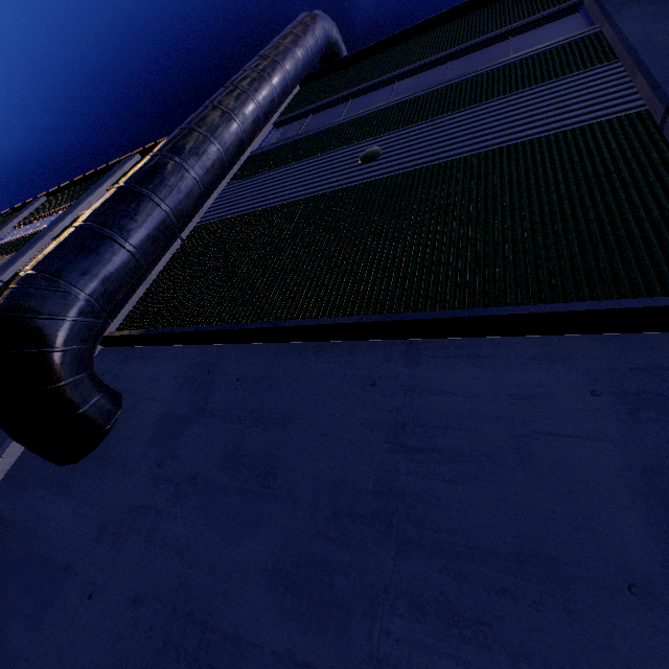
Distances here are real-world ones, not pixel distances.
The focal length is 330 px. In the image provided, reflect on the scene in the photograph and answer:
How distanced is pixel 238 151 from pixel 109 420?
4.85 meters

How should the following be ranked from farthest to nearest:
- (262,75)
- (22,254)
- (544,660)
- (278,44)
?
(22,254), (278,44), (262,75), (544,660)

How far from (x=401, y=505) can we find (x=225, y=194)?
7.09m

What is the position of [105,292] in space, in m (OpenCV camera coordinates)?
(-2.64, -0.49, 3.85)

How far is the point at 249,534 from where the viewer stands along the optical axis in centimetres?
247

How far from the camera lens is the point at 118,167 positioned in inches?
538

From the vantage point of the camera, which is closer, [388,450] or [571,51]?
[388,450]

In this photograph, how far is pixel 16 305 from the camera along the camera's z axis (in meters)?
3.32

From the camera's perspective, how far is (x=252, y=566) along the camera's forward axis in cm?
233

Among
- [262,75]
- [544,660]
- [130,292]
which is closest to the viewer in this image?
[544,660]

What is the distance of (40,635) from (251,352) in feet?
9.18

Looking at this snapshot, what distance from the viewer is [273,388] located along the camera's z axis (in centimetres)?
327

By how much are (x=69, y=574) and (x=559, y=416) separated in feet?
13.4

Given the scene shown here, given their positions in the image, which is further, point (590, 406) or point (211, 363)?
point (211, 363)

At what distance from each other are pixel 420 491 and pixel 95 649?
2.60 m

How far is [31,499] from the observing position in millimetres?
3664

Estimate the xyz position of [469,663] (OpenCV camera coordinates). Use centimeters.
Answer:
(67, 162, 165)

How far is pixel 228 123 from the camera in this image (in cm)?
572

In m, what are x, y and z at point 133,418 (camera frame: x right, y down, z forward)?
(-2.30, 0.96, 3.82)

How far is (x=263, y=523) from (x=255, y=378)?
4.51ft

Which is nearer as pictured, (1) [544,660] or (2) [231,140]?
(1) [544,660]

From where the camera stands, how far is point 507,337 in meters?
2.63

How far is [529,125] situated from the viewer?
4293 mm
